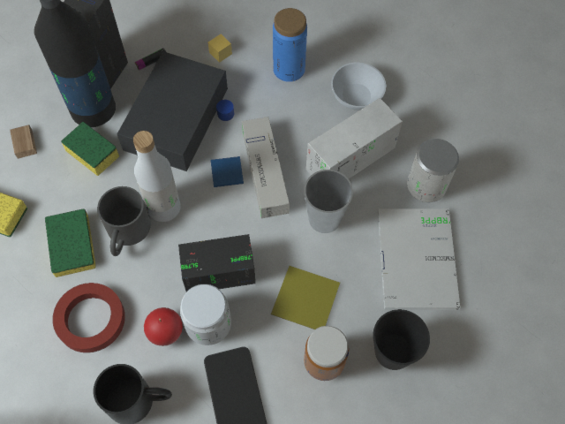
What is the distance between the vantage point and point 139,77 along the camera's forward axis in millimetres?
1448

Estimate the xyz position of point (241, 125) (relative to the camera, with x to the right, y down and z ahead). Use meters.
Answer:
(-0.079, -0.166, 1.399)

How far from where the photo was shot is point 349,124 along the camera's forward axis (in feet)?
4.233

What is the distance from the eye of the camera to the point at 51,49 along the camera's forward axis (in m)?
1.189

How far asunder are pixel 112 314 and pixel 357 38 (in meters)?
0.746

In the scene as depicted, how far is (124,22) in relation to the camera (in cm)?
150.9

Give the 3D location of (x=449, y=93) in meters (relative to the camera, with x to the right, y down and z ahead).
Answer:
(0.334, -0.237, 1.437)

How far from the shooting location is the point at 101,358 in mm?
1196

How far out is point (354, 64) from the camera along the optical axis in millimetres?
1421

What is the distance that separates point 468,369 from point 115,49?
2.859 ft

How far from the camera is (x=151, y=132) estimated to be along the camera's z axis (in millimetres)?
1321

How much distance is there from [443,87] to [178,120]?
531mm

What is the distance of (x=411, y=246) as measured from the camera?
1.277 m

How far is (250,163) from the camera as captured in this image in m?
1.334

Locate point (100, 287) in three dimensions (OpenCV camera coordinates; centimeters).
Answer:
(-30.7, 12.7, 122.5)

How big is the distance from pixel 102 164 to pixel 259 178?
29.2 centimetres

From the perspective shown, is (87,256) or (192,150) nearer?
(87,256)

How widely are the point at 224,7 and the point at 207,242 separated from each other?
57.8 cm

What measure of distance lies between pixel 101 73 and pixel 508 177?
0.773m
